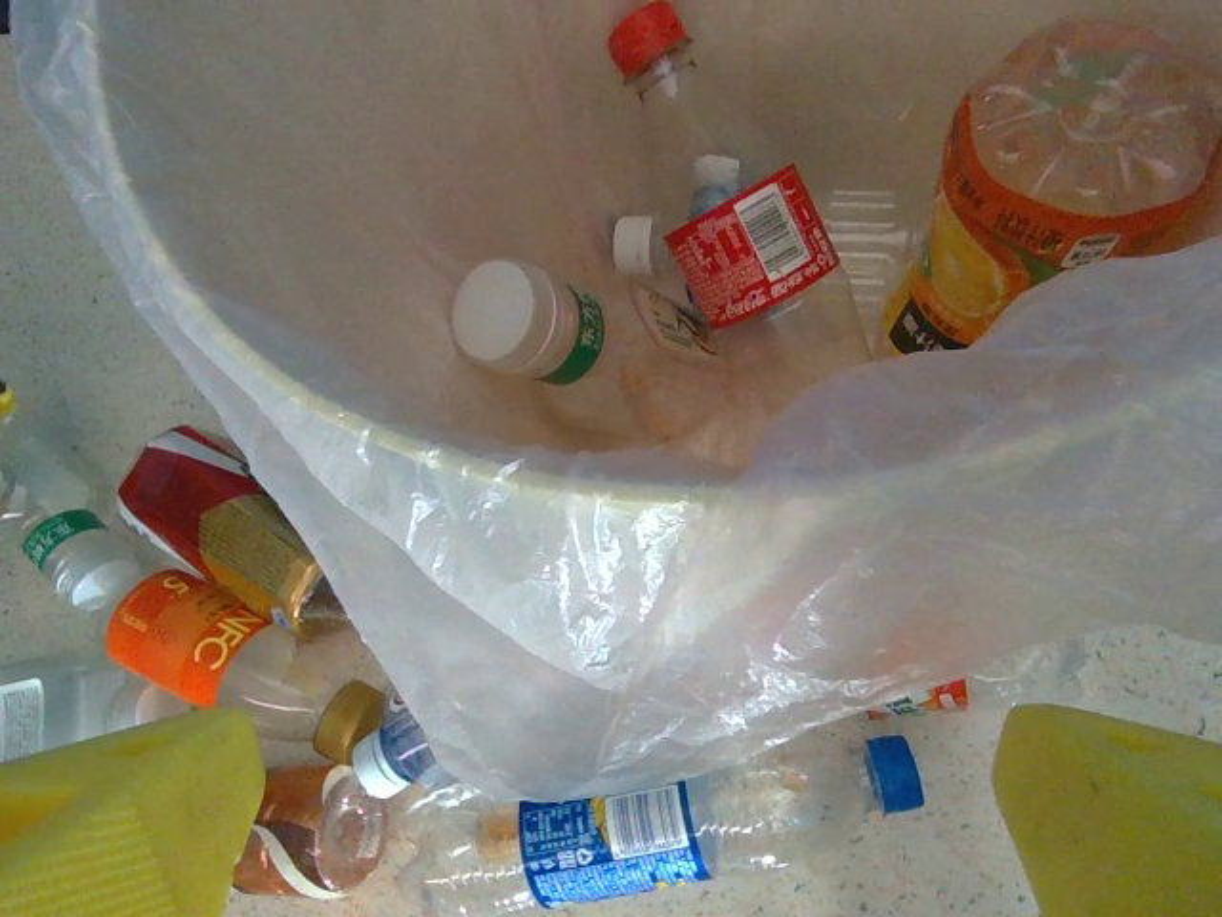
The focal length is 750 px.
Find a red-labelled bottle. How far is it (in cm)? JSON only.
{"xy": [749, 245], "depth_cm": 29.5}
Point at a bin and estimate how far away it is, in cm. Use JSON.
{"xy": [344, 153], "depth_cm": 21.8}
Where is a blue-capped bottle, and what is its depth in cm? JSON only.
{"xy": [669, 841], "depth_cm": 30.8}
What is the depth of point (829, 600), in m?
0.099
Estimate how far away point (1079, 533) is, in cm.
9.4
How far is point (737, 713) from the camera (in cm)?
11.2
